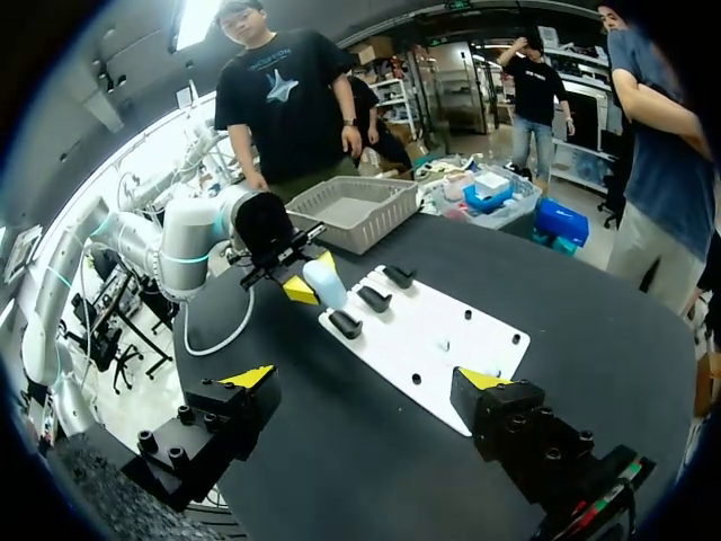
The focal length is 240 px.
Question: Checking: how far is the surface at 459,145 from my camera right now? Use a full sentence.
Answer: The depth of the surface at 459,145 is 3495 mm.

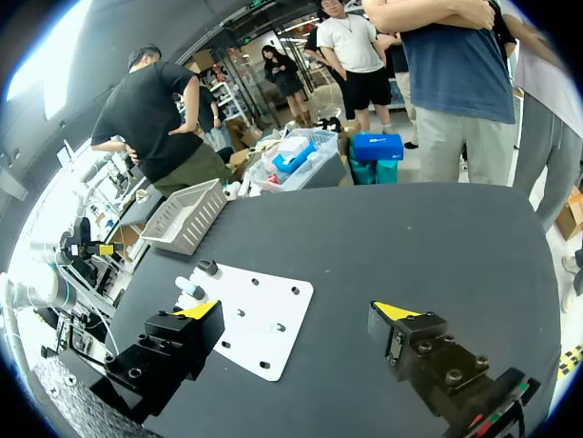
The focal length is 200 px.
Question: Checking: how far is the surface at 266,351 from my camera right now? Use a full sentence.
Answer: The depth of the surface at 266,351 is 235 mm.

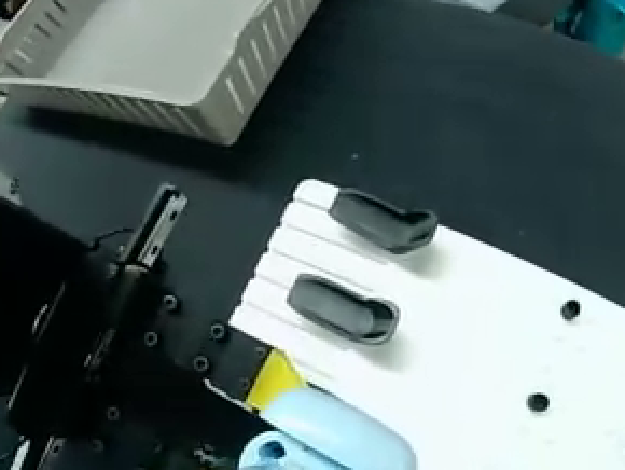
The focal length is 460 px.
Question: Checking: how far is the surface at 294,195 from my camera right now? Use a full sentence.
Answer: The depth of the surface at 294,195 is 330 mm.

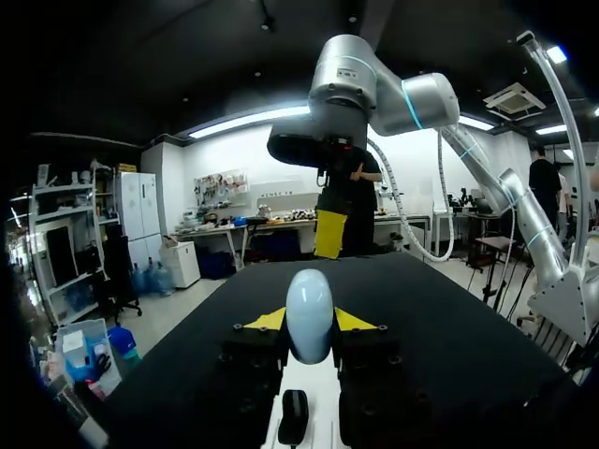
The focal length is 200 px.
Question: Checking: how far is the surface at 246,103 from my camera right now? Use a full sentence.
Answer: The depth of the surface at 246,103 is 2599 mm.

